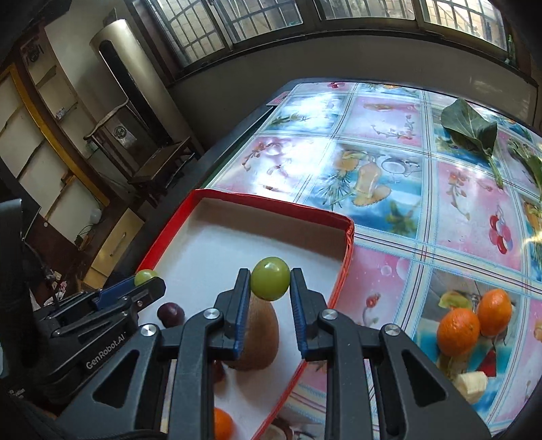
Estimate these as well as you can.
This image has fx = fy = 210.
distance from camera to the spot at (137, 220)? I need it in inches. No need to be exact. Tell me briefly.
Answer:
56 inches.
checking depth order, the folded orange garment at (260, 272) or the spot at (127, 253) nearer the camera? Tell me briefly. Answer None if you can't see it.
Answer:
None
